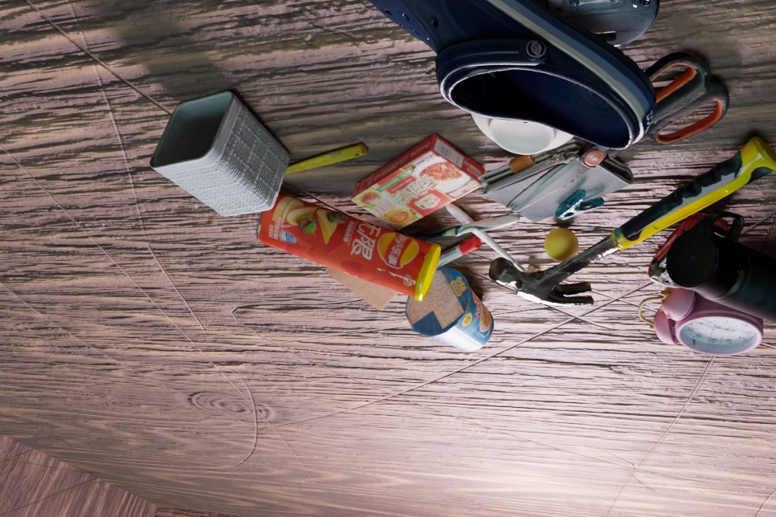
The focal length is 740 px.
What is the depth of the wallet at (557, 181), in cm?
76.8
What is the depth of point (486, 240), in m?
0.906
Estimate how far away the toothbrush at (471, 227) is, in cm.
88.4
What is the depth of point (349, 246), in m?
0.858
